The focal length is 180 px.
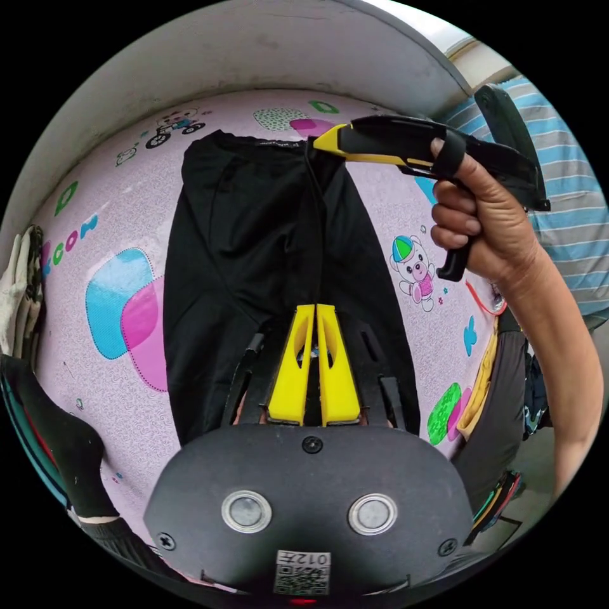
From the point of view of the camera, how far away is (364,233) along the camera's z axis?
25.2 centimetres

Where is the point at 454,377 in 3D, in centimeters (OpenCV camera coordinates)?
(33.7, 15.3, 30.1)

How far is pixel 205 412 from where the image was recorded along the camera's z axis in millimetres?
173

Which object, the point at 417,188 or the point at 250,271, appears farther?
the point at 417,188

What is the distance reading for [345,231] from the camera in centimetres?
24.2

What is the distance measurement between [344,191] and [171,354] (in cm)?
33.6

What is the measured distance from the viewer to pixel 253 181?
0.708 ft

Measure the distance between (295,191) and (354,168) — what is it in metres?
0.172

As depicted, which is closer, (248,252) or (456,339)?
(248,252)

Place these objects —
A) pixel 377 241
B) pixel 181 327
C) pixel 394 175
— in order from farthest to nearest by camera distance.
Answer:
pixel 394 175, pixel 377 241, pixel 181 327

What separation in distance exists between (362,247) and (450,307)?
0.255m

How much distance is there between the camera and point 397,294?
0.270m

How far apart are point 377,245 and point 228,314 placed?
0.778ft

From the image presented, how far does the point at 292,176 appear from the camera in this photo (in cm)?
22.5

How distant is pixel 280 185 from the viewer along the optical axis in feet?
0.719

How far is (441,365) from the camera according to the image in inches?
11.33

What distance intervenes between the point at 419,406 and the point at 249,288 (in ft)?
1.056

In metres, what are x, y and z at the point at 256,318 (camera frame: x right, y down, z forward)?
(-0.058, 0.010, 0.204)

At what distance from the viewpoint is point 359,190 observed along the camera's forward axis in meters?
0.277

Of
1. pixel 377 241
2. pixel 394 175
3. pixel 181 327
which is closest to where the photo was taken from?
pixel 181 327

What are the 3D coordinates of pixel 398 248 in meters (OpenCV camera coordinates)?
(0.167, -0.108, 0.284)

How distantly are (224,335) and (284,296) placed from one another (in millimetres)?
86
